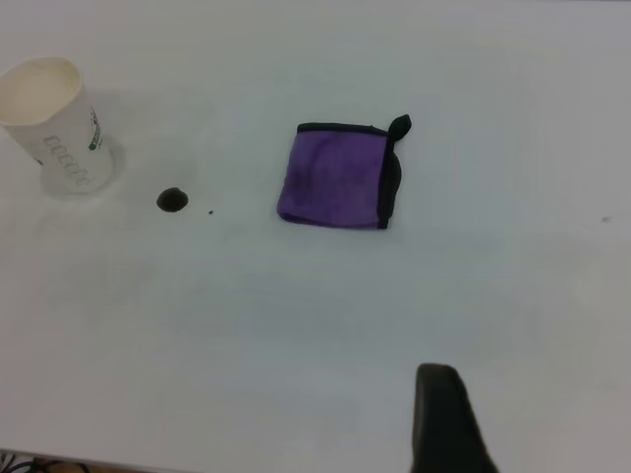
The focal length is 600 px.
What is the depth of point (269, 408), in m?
0.483
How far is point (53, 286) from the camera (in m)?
0.562
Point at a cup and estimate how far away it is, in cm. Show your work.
Location: (55, 124)
Endpoints: (21, 63), (90, 195)
Size in the image = √((90 − 21)² + (195 − 63)²) = 149 px
Actual size ≈ 14.0 cm
Depth = focal length × actual size / size in the image = 600 × 14.0 / 149 = 56.4 cm
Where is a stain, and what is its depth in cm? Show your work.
Location: (174, 199)
Endpoints: (162, 210), (181, 190)
Size in the image = √((181 − 162)² + (210 − 190)²) = 28 px
Actual size ≈ 2.8 cm
Depth = focal length × actual size / size in the image = 600 × 2.8 / 28 = 60.0 cm
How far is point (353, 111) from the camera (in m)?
0.650
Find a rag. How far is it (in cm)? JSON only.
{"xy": [340, 174], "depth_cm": 59.5}
